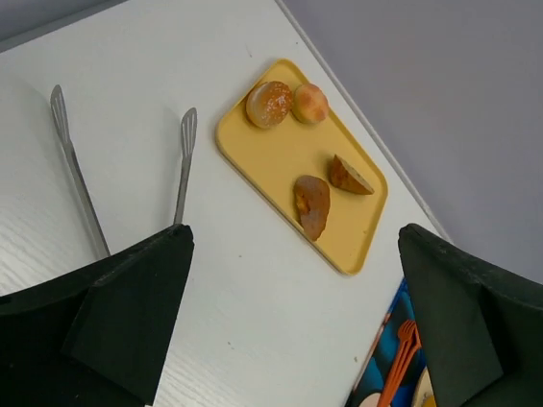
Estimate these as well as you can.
To grab the yellow tray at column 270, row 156, do I steer left or right?
Left
If I wanted my jaws lined up with the bread at column 270, row 99, how far would I slide sideways? No need to be exact.
0.05 m to the left
how far ahead of the gripper tips is the bread at column 270, row 99 along its axis
No need to be exact.
Roughly 0.32 m
What is the depth gap between the gripper fingertips and the yellow tray, along the approach direction only? No need to be exact.
Roughly 0.28 m
